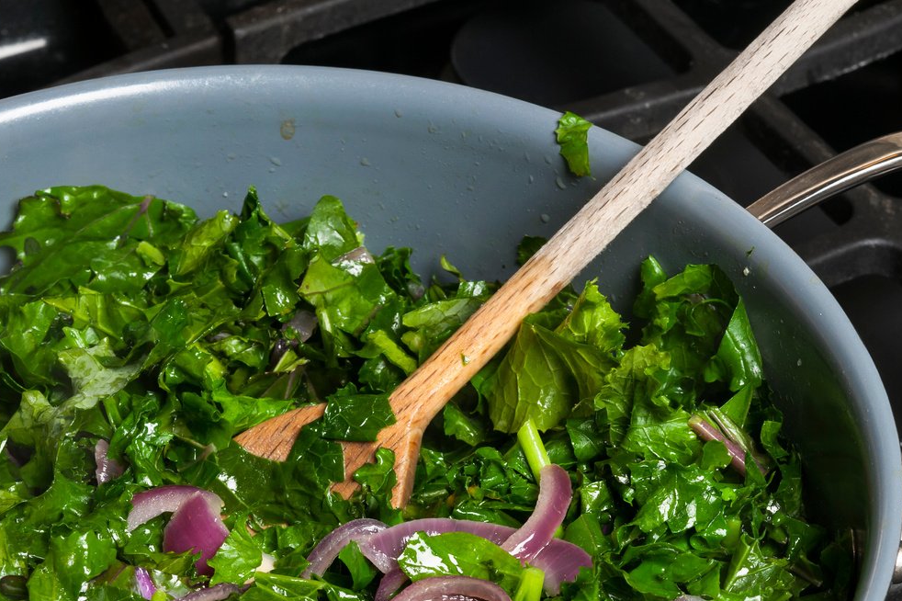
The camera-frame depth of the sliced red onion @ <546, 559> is 49.8 cm.
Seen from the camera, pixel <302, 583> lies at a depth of 49.1 cm.
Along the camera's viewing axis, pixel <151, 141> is 55.5 cm out.
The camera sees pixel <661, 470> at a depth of 50.9 cm.
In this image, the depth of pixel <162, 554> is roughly 50.5 cm.
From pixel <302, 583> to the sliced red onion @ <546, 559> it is 5.4 cm.
